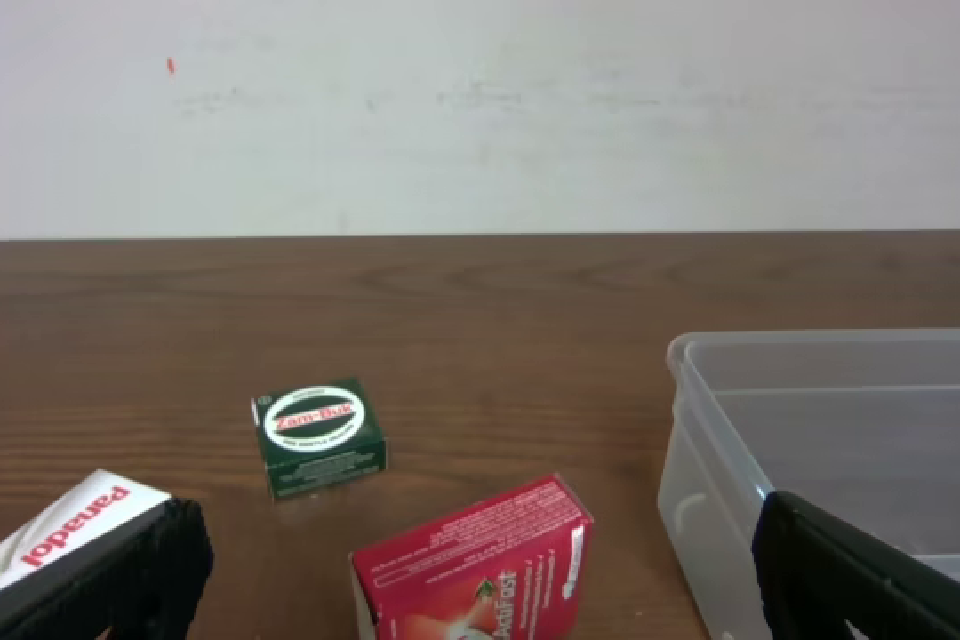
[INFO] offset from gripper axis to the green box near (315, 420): left 3 inches and down 5 inches
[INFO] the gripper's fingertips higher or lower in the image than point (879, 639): higher
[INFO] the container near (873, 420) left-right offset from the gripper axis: right 8 inches
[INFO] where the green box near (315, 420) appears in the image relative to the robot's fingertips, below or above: above
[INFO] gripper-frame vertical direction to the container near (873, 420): down
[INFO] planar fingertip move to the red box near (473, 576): right 0 inches and down 4 inches
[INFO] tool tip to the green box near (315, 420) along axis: 8 inches
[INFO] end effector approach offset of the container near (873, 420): 7 inches
